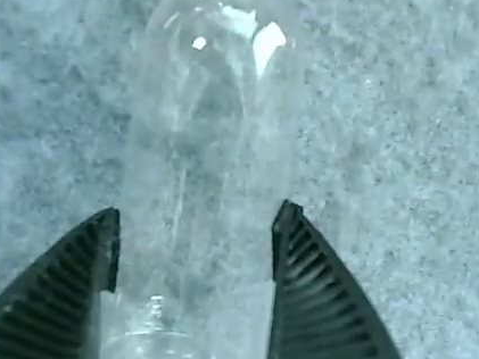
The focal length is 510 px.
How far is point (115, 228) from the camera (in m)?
0.114
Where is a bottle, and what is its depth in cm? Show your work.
Location: (213, 131)
Opposite edges: (125, 153), (289, 173)
Apparent size = √((289 − 125)² + (173 − 153)²) = 165 px
Physical size ≈ 4.8 cm
Depth = focal length × physical size ÷ apparent size = 510 × 4.8 ÷ 165 = 14.8 cm
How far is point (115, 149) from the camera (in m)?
0.138
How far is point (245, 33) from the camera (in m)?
0.141
